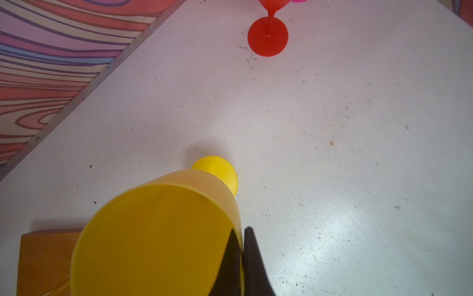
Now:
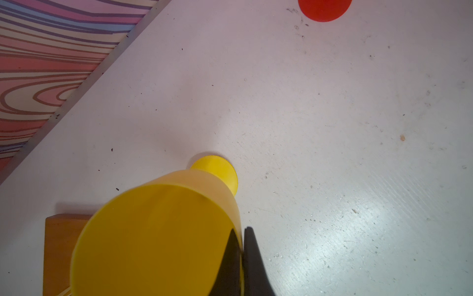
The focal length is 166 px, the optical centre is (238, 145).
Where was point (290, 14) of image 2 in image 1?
[242, 51]
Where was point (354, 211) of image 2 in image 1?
[300, 204]
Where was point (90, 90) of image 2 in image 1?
[71, 114]
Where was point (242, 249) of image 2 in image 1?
on the gripper
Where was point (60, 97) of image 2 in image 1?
[41, 121]
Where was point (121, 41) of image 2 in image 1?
[102, 71]
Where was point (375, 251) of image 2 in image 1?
[319, 236]
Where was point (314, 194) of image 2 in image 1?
[268, 193]
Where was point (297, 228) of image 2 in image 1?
[256, 223]
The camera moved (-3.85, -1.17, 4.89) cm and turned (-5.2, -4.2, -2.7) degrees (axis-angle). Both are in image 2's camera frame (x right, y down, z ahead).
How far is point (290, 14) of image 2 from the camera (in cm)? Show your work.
In image 1: (242, 51)
Lens distortion: small, but non-square pixels can throw off triangulation
Depth by eye ≈ 24.5 cm
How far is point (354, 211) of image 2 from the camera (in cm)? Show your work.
In image 1: (300, 204)
Lens distortion: small
Without the rotation = (300, 204) rotated by (5.2, 4.2, 2.7) degrees = (310, 192)
Shift in x = 310 - 354 = -44 px
Pixels from centre = 310 - 238 = 72 px
Depth = (focal length · move right - pixels from centre · move ahead) / shift = (166 · (-3.85) - 72 · 4.89) / (-44) = (-639.1 - 352.08) / (-44) = -991.18 / (-44) = 22.5 cm
